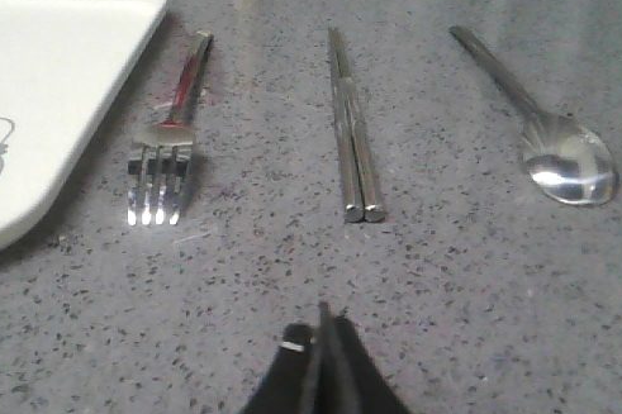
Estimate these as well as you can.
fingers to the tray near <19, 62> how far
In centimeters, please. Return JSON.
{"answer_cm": 28.3}
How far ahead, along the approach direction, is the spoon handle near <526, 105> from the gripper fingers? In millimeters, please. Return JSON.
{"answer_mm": 198}
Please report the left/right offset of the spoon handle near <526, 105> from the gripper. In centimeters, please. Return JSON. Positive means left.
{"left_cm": -9.8}
